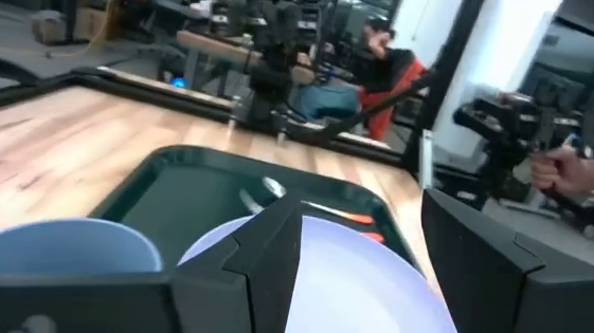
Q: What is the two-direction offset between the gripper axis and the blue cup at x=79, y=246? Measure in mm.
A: 146 millimeters left / 59 millimeters down
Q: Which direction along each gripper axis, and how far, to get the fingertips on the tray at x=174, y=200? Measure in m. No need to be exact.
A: 0.20 meters left / 0.15 meters down / 0.27 meters forward
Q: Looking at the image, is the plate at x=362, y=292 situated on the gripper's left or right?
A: right
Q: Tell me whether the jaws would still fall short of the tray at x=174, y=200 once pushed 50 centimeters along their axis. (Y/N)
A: N
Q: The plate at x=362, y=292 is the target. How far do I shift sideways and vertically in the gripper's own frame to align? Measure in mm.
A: 24 millimeters right / 210 millimeters down
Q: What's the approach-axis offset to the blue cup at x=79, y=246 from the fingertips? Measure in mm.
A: 57 millimeters
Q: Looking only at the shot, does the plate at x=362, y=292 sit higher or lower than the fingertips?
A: lower
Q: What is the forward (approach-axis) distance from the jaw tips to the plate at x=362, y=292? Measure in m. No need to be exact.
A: 0.19 meters
